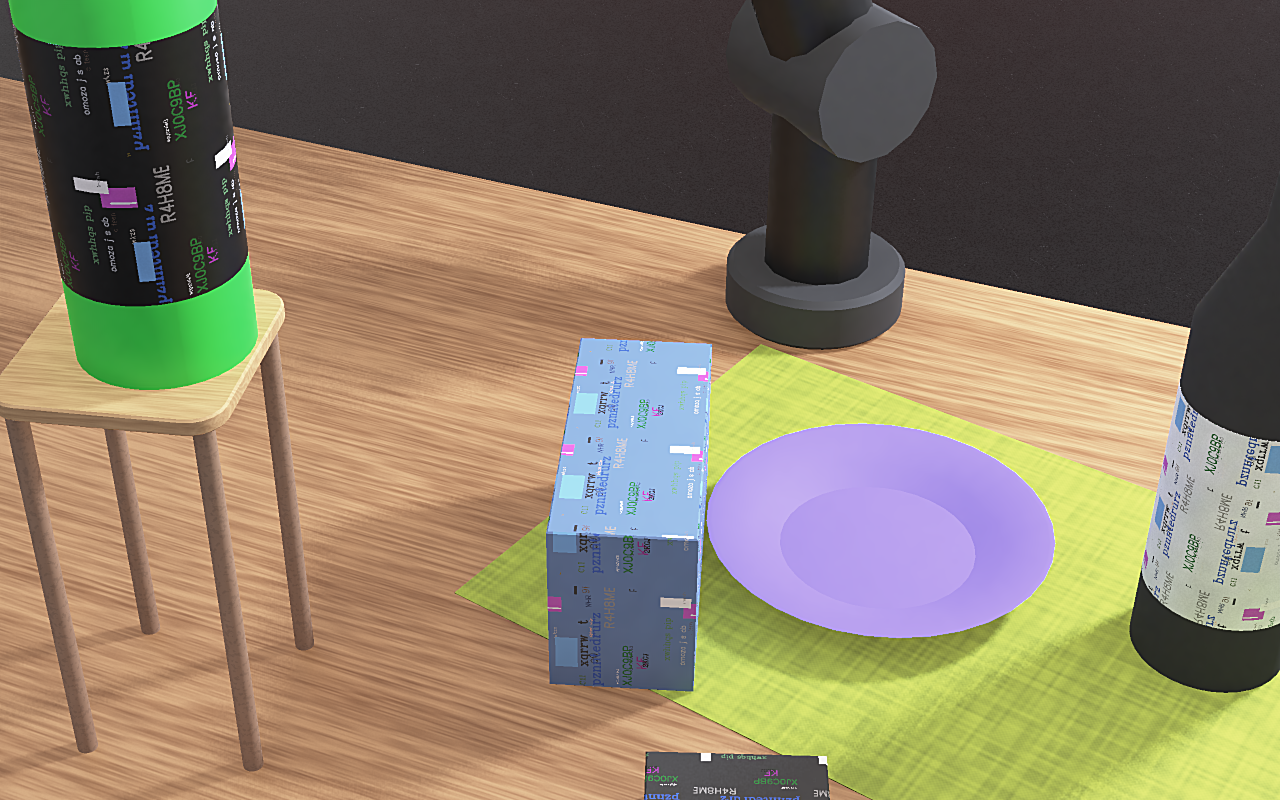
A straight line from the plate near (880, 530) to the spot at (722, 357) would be 19.5 centimetres long.
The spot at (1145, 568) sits 91.8 centimetres from the camera.
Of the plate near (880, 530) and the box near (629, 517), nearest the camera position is the box.
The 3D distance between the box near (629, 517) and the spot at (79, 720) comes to 27.0 centimetres.
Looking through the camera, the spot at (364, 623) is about 95.0 centimetres away.
